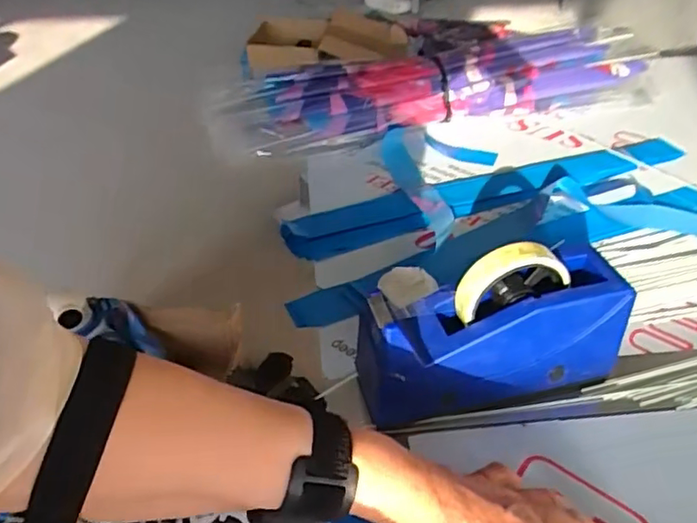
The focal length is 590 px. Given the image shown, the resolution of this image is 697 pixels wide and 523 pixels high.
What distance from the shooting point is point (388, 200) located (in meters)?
0.687

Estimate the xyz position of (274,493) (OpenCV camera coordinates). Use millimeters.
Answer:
(-36, 113, 286)

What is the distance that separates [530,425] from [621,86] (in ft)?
2.095

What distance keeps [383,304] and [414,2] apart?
2.511 m

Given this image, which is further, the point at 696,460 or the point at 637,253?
the point at 637,253

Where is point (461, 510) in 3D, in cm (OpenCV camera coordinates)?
(6.0, 13.3, 31.5)

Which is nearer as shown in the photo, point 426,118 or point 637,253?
point 637,253

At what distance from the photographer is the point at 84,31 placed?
2.342m

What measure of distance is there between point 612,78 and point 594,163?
0.208 meters

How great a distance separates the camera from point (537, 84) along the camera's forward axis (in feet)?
2.791

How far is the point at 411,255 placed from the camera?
0.628m

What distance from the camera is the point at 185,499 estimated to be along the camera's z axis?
0.890 feet

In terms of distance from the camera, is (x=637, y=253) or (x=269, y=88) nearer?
(x=637, y=253)

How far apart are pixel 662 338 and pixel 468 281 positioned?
226 millimetres

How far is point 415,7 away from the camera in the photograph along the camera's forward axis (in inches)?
102.78

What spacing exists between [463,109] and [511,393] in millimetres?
493

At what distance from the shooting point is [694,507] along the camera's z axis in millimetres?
416

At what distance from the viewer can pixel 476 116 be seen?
847 millimetres

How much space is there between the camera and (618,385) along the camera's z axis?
48.7cm

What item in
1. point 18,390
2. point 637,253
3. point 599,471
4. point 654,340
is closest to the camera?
point 18,390

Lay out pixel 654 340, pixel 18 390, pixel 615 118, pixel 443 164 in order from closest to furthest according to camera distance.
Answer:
pixel 18 390 < pixel 654 340 < pixel 443 164 < pixel 615 118

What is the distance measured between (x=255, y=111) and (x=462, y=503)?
0.580 m

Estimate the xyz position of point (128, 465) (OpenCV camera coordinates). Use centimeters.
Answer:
(-9.4, 8.7, 25.2)
